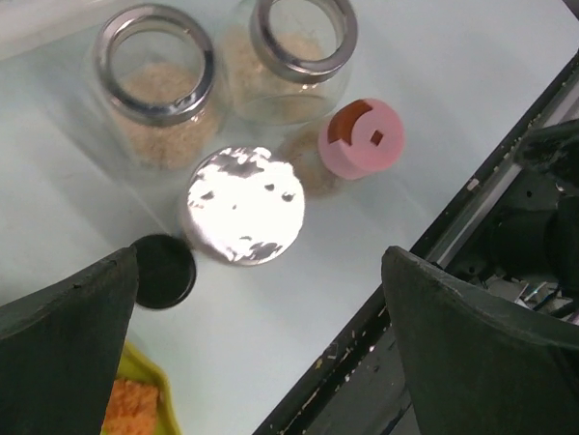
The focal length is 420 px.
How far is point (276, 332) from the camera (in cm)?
34.2
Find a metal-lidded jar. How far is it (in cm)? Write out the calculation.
Pixel: (153, 53)
Opposite edges: (95, 95), (215, 79)
Span in pixels = √((215 − 95)² + (95 − 79)²) = 121 px
Physical span ≈ 6.8 cm
Distance = focal length × physical span ÷ span in pixels = 420 × 6.8 ÷ 121 = 23.6 cm
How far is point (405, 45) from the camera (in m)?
0.40
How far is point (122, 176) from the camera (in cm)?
32.4
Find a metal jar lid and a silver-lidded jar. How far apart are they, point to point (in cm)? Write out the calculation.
Metal jar lid: at (145, 18), depth ≈ 23.4 cm
Silver-lidded jar: at (241, 202), depth ≈ 19.2 cm
Difference in the image plane ≈ 11.8 cm
Depth difference = 23.4 − 19.2 = 4.2 cm
Distance = √(difference in the image plane² + depth difference²) = √(11.8² + 4.2²) = 12.5 cm
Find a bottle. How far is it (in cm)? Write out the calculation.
Pixel: (346, 145)
Opposite edges: (329, 116), (359, 179)
Span in pixels = √((359 − 329)² + (179 − 116)²) = 70 px
Physical span ≈ 4.4 cm
Distance = focal length × physical span ÷ span in pixels = 420 × 4.4 ÷ 70 = 26.4 cm
